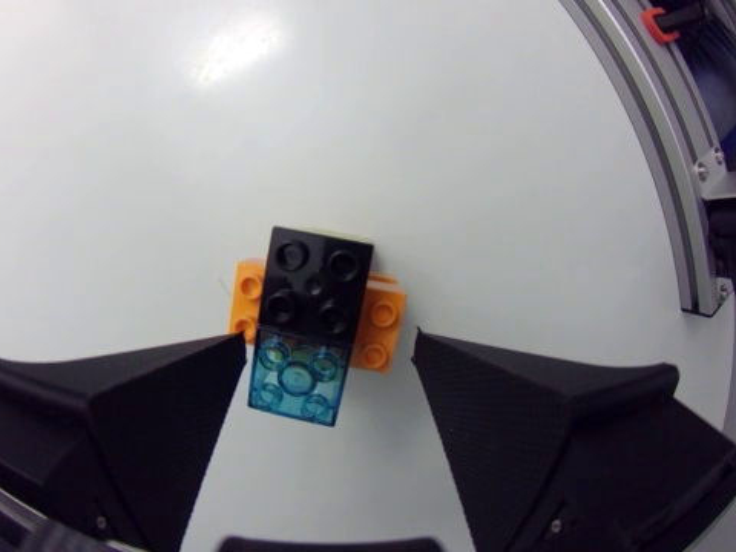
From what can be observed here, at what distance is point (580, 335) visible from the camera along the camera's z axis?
8.15 inches

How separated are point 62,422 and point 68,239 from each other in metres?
0.239

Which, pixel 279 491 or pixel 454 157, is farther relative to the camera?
pixel 279 491

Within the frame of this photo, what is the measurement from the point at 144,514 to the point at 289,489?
0.633 ft

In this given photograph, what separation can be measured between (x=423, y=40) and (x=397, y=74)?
0.033 meters

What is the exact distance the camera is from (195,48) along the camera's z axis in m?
0.179

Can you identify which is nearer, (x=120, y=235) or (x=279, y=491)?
(x=120, y=235)

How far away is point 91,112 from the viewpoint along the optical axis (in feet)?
0.594

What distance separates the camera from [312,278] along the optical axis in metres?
0.106

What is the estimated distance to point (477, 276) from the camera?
201mm

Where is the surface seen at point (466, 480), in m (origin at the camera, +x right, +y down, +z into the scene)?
(0.030, 0.059, 0.086)

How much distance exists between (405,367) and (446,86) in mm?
172

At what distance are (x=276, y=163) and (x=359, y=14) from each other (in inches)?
4.57

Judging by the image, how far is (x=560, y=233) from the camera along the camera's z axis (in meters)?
0.199

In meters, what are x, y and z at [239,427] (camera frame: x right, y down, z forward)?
(-0.083, 0.104, 0.209)

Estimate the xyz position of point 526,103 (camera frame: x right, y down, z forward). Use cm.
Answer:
(10.6, -10.8, 18.9)

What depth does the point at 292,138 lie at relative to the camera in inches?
7.45

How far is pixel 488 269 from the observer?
0.200 metres

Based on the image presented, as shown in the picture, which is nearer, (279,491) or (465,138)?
(465,138)

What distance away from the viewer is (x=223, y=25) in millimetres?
178

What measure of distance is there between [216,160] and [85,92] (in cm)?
15.0
